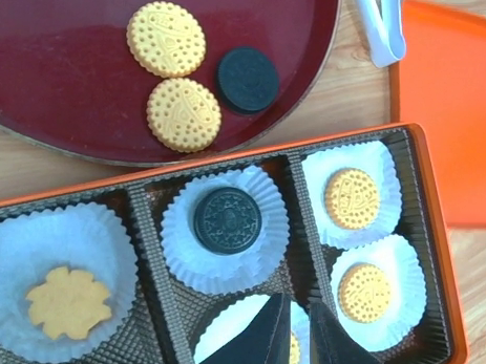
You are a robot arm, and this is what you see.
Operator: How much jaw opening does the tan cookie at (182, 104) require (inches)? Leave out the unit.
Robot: 1.9
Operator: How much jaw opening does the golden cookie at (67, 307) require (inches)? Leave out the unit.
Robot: 1.5
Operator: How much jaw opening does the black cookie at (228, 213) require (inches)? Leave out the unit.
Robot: 1.8
